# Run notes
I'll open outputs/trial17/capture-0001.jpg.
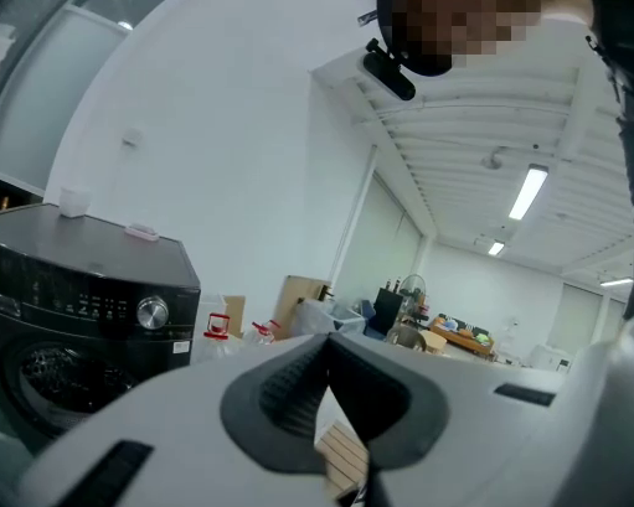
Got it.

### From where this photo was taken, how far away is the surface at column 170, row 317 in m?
It's about 0.329 m away.

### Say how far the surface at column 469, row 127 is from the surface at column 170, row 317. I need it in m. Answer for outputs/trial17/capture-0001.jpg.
2.298 m

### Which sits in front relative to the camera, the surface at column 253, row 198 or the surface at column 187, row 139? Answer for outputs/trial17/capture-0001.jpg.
The surface at column 187, row 139 is closer to the camera.

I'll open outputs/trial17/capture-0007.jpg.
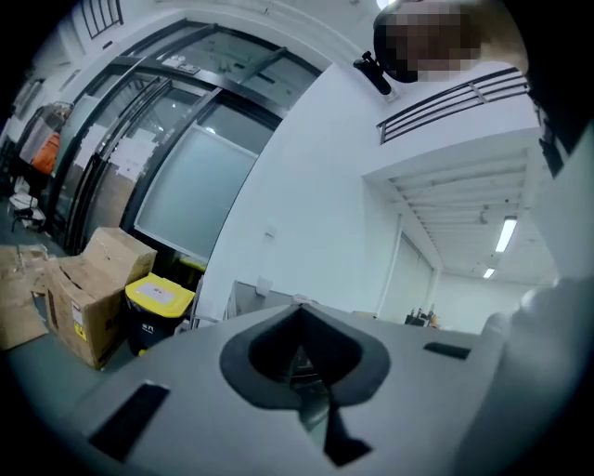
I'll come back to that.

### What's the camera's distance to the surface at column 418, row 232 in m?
Maybe 2.245 m.

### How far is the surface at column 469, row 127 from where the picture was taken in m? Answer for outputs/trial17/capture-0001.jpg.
Approximately 1.189 m.

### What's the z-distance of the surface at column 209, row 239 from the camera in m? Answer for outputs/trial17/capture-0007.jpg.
It's about 1.160 m away.

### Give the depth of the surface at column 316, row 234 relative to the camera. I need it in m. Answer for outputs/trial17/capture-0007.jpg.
Depth: 1.298 m.

